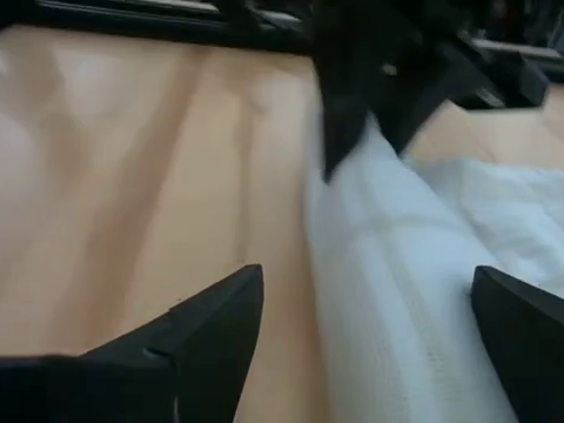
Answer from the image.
Q: how much sideways and how much vertical for the gripper to target the cloth at 408,223
(Unit: cm)
A: right: 1.6cm, up: 0.5cm
Q: How far does the cloth at 408,223 lie from the point of view of this shot?
1) 13.4cm
2) 25.5cm
A: 1) 13.4cm
